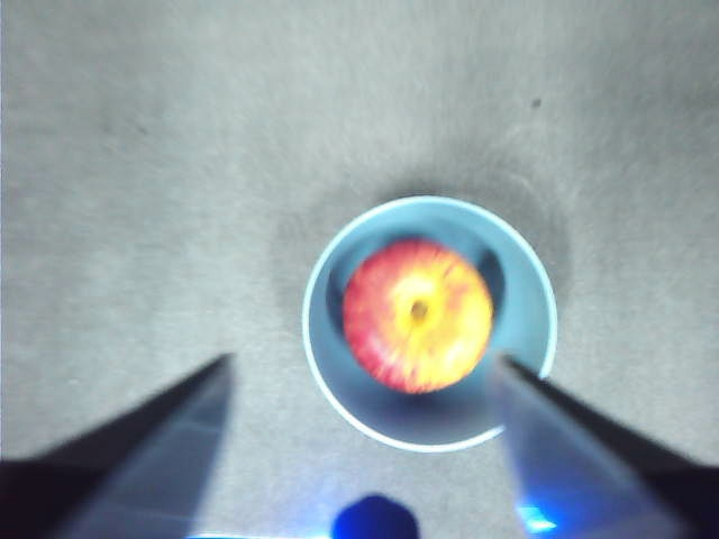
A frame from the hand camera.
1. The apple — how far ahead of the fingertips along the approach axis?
Approximately 0.097 meters.
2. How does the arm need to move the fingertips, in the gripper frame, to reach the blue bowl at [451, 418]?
0.042 meters to the right, 0.091 meters down and 0.095 meters forward.
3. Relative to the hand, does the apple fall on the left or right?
Right.
